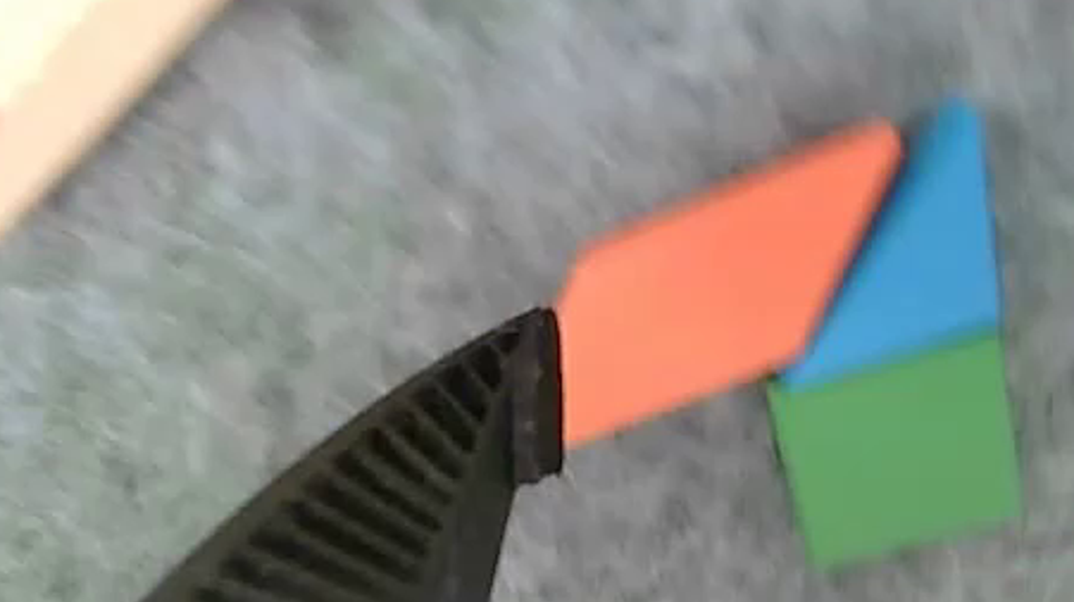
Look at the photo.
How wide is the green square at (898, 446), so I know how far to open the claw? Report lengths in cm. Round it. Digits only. 4
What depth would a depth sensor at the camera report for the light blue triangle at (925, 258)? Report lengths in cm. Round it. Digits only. 16
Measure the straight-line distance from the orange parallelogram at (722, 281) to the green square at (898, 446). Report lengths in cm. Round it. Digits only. 4
